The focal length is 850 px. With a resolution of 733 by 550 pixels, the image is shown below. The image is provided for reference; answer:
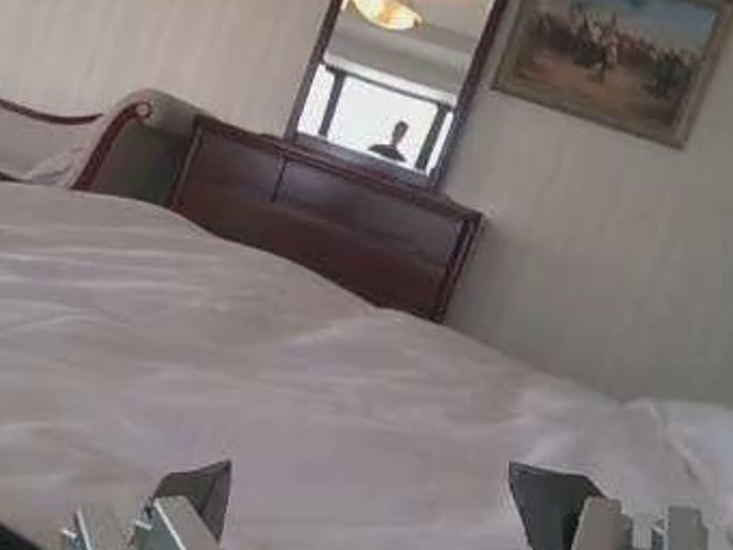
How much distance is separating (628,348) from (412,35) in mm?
1560

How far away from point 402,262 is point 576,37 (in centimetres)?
120.3

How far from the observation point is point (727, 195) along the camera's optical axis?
132.90 inches

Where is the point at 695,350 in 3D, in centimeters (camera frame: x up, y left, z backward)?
(-30.4, -131.1, -341.2)

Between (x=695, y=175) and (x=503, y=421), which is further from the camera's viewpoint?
(x=695, y=175)

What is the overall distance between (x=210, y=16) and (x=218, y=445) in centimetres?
346.0

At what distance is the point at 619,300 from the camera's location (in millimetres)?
3461

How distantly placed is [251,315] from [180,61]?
9.932ft

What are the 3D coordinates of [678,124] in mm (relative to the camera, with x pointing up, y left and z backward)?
(595, -1229, -3396)

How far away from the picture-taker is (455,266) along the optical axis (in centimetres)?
309.4

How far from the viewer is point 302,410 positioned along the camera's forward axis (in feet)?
2.249

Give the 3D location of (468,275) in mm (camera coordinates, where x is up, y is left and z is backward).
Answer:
(-3, -426, -3568)

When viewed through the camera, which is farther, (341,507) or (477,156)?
(477,156)

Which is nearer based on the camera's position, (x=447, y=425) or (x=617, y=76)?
(x=447, y=425)

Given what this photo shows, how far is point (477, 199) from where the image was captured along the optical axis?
3549 millimetres

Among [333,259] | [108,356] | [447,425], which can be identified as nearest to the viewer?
[108,356]

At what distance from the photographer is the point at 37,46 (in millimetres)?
3880

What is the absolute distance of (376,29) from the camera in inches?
140.17

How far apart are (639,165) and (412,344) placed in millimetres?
2534

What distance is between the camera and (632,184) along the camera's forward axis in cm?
343.9

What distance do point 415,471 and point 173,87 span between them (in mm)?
3382

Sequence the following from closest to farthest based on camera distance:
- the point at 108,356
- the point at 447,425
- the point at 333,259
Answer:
the point at 108,356
the point at 447,425
the point at 333,259

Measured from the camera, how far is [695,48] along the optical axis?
3374 mm
